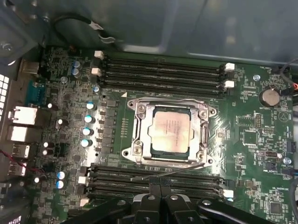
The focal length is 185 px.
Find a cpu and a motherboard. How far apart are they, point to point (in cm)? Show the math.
Cpu: at (172, 130), depth ≈ 20.4 cm
Motherboard: at (251, 140), depth ≈ 21.1 cm
Difference in the image plane ≈ 9.4 cm
Depth difference = 21.1 - 20.4 = 0.7 cm
Straight-line distance = sqrt(difference in the image plane^2 + depth difference^2) = sqrt(9.4^2 + 0.7^2) = 9.4 cm
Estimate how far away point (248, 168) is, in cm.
20.7
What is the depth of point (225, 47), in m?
0.198
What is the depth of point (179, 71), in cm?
22.1
